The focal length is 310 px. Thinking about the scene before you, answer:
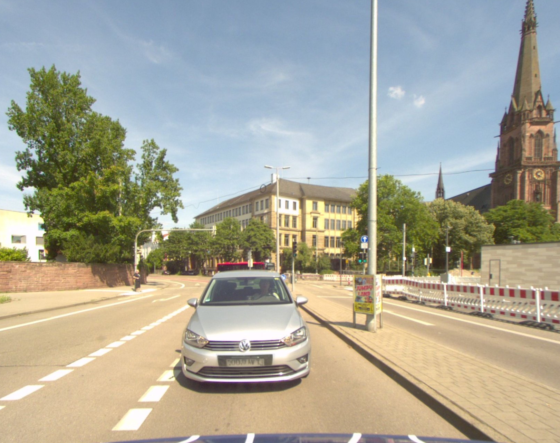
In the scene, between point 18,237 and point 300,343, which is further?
point 18,237

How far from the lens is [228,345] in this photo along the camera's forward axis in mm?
3733

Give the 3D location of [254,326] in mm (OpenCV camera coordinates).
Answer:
(-346, 1403, 4039)

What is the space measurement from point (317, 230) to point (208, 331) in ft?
203

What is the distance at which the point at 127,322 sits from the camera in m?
9.75

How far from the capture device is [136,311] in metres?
12.7

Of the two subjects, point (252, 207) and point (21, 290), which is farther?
point (252, 207)

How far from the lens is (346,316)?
10.1 meters

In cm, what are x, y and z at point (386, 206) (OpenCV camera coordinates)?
(2108, -257, 6755)

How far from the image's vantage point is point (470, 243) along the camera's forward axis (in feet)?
219

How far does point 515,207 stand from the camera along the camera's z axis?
87356mm

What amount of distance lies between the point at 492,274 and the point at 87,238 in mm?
30054

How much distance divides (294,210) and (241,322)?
242 feet

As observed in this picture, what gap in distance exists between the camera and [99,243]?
26480mm

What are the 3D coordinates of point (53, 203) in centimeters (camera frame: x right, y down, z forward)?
(-2321, -186, 3082)

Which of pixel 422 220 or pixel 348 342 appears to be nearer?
pixel 348 342

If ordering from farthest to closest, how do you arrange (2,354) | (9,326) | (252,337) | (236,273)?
1. (236,273)
2. (9,326)
3. (2,354)
4. (252,337)

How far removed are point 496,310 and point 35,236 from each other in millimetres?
86660

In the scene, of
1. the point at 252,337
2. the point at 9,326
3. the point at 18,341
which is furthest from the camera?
the point at 9,326

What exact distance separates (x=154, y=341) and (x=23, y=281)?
20458 mm

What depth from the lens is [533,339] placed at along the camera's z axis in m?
8.01

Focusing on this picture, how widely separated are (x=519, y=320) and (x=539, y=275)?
6.88m

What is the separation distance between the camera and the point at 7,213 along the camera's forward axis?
66.7m
